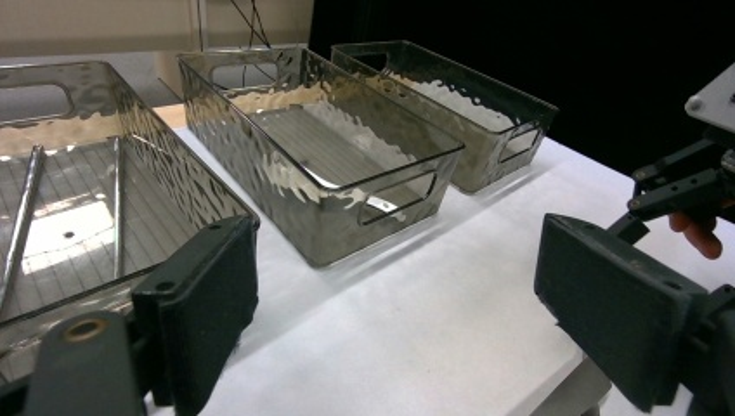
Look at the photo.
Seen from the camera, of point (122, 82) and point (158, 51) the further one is point (158, 51).
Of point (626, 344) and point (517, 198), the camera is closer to point (626, 344).
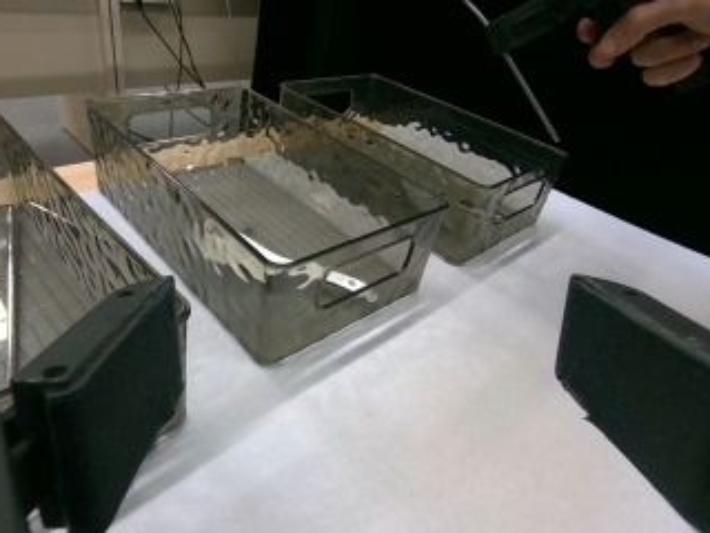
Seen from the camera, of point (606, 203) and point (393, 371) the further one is point (606, 203).
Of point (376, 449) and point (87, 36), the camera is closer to point (376, 449).
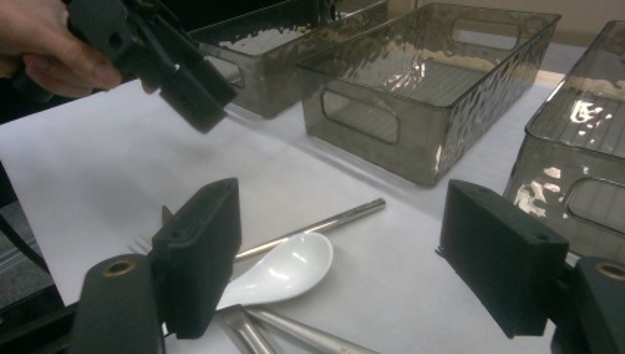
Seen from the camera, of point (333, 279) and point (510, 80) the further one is point (510, 80).
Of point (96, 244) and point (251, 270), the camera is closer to point (251, 270).
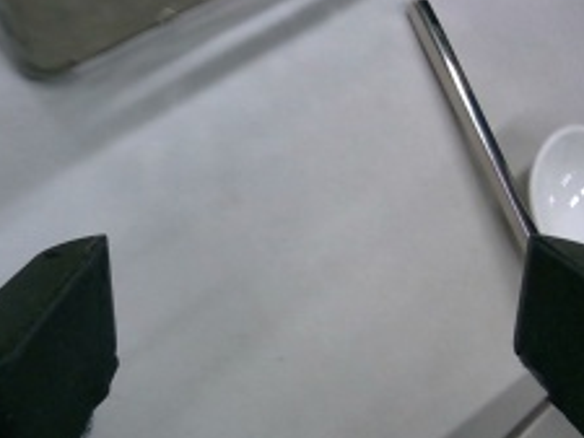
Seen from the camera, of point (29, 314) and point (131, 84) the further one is point (131, 84).
